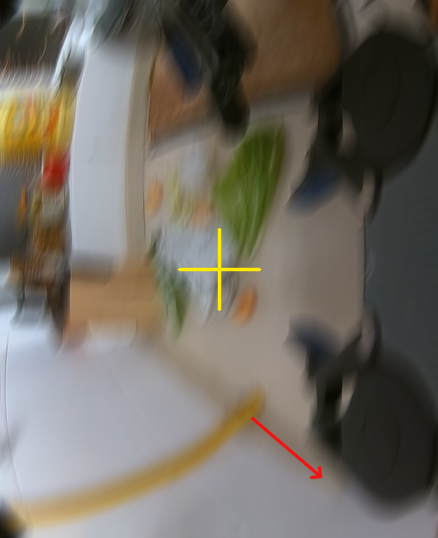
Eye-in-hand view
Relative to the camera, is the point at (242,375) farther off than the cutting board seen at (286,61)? yep
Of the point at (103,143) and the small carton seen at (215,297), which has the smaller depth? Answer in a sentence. The small carton seen at (215,297) sits closer.
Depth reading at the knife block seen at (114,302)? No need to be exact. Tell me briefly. 433 mm from the camera.
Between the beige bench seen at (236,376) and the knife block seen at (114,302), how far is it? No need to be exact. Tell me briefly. 260 mm
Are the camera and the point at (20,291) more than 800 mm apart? nope
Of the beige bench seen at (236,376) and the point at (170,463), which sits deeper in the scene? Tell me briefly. The beige bench seen at (236,376), I'd say.
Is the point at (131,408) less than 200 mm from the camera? nope
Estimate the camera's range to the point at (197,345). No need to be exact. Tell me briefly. Roughly 442 mm from the viewpoint.
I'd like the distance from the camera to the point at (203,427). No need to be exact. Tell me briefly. Roughly 330 mm.
